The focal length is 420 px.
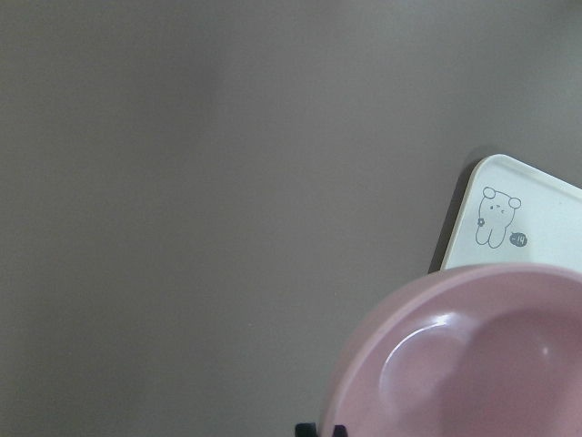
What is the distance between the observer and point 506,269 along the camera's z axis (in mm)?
194

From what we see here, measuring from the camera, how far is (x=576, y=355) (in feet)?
0.686

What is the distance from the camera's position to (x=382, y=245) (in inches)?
16.90

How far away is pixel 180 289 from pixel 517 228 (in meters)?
0.382

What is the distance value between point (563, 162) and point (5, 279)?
0.580 metres

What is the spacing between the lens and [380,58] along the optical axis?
0.398 meters

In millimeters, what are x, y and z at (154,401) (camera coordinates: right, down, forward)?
(-120, 157, 369)

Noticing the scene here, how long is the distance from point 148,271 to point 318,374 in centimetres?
19.8

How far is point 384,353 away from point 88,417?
273 millimetres

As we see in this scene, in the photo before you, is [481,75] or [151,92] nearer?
[151,92]

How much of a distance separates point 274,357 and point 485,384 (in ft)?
0.726

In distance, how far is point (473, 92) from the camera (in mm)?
441

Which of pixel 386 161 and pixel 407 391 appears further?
pixel 386 161

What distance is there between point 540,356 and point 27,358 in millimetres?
354

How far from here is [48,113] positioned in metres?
0.310

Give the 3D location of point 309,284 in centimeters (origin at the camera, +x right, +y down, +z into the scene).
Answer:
(1.7, 6.1, 40.6)

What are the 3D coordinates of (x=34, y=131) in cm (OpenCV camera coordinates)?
(-18.8, -6.5, 30.8)

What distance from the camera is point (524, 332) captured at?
0.215 metres

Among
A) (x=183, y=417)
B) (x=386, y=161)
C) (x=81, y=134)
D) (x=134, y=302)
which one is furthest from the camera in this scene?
(x=386, y=161)

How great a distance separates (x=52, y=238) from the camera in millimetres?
323

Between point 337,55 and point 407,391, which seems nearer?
point 407,391

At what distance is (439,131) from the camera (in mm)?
434

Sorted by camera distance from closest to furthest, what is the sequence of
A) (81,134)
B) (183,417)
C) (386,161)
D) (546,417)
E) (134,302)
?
(546,417)
(81,134)
(134,302)
(183,417)
(386,161)
